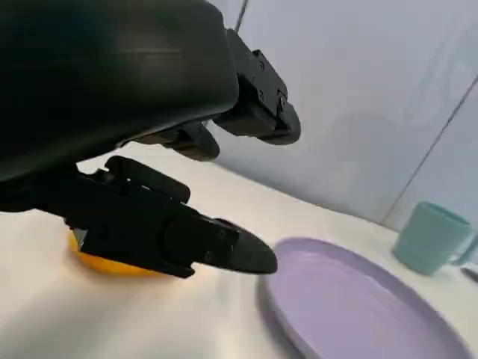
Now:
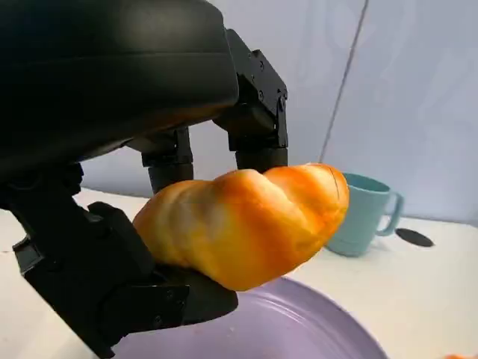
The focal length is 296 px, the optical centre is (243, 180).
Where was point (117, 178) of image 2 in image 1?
[233, 156]
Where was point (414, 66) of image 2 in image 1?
out of view
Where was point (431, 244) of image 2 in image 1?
out of view
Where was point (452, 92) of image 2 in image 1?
out of view
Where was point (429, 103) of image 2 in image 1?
out of view
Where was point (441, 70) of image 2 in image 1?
out of view
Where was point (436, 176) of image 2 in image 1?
out of view
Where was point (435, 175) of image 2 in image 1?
out of view
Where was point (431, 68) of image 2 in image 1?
out of view
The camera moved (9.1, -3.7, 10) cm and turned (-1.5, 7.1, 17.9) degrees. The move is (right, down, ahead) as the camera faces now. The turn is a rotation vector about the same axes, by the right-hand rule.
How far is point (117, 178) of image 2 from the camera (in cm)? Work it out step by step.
Match in image 1: (233, 156)
Lens distortion: small
Corrected for the turn = (233, 156) rotated by (1.5, -7.1, -17.9) degrees = (188, 158)
Disparity in x = 188 - 117 = 71 px
Pixels from centre = 188 - 243 = -55 px
Depth = (focal length · move right - pixels from centre · move ahead) / disparity = (296 · 9.1 - (-55) · 10) / 71 = (2693.6 - (-550)) / 71 = 3243.6 / 71 = 45.7 cm
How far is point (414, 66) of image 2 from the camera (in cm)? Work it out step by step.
Match in image 1: out of view, so can't triangulate
Depth by eye ≈ 41.9 cm
